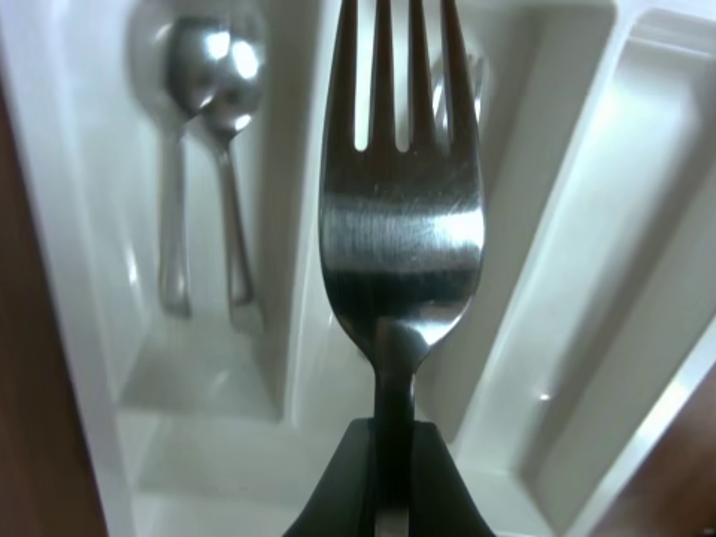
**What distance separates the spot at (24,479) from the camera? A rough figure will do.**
16 inches

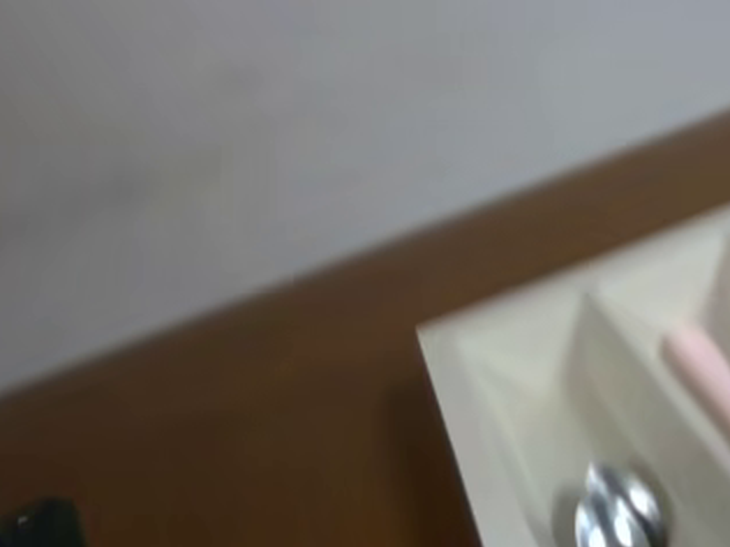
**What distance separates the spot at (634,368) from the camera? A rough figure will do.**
13 inches

